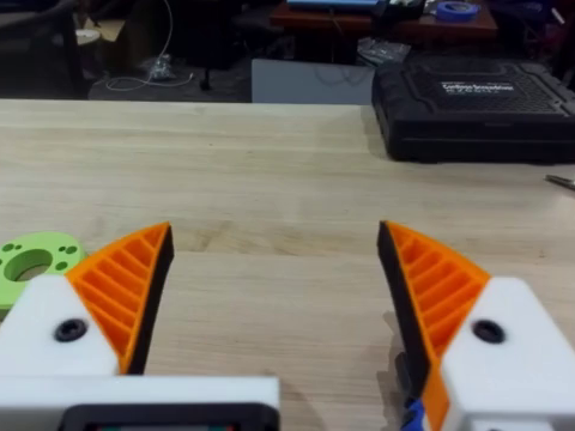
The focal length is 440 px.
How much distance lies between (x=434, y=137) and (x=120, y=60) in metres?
2.945

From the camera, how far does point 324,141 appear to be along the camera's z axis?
56.1 centimetres

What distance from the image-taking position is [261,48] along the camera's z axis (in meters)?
3.152

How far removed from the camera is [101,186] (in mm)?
483

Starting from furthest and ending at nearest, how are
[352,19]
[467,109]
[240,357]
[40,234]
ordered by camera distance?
[352,19] > [467,109] > [40,234] > [240,357]

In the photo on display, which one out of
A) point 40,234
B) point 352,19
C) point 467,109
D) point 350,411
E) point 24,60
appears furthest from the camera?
point 352,19

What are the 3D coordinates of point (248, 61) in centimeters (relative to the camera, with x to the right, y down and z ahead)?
(-28.6, -112.6, 317.4)

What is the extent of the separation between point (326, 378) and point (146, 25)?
3303 mm

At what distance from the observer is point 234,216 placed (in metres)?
0.447

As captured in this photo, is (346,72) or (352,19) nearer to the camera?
(352,19)

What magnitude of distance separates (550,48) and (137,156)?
8.222 feet

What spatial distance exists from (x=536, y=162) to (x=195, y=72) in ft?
9.235

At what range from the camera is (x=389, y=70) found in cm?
58.6

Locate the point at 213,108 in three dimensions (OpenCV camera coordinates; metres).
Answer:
(-0.108, -0.156, 0.632)

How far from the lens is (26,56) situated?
3.532ft

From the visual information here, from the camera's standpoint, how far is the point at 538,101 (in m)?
0.518

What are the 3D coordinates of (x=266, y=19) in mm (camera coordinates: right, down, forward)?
(-123, -1133, 2511)

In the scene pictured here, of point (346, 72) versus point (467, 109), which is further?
point (346, 72)

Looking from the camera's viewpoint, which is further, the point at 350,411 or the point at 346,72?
the point at 346,72

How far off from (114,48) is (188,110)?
8.657 feet

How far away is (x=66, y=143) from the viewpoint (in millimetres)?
554

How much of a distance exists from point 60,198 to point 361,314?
340mm

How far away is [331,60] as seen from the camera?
149.7cm
